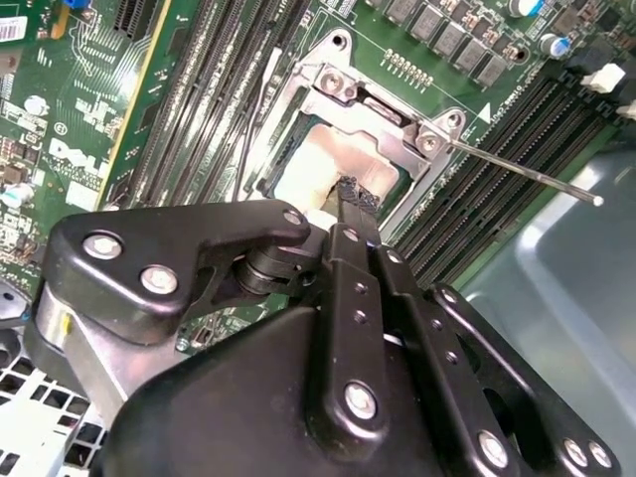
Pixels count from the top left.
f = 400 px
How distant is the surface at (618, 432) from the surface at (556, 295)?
54 mm

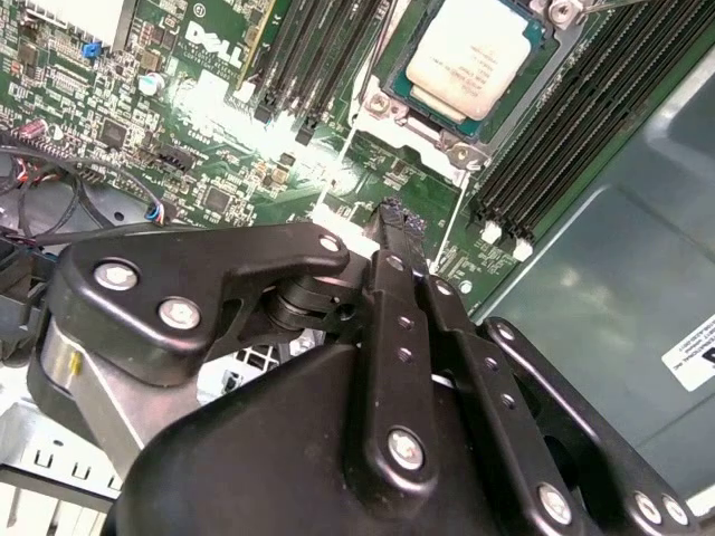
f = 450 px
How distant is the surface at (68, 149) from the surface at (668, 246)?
278 mm

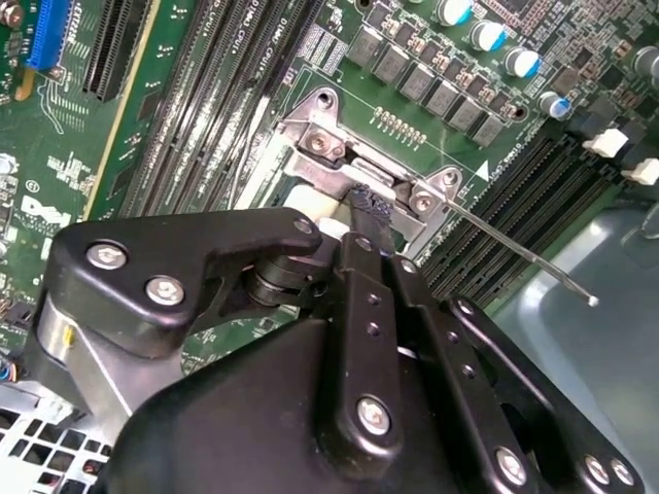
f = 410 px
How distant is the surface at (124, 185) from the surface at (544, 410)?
147 mm

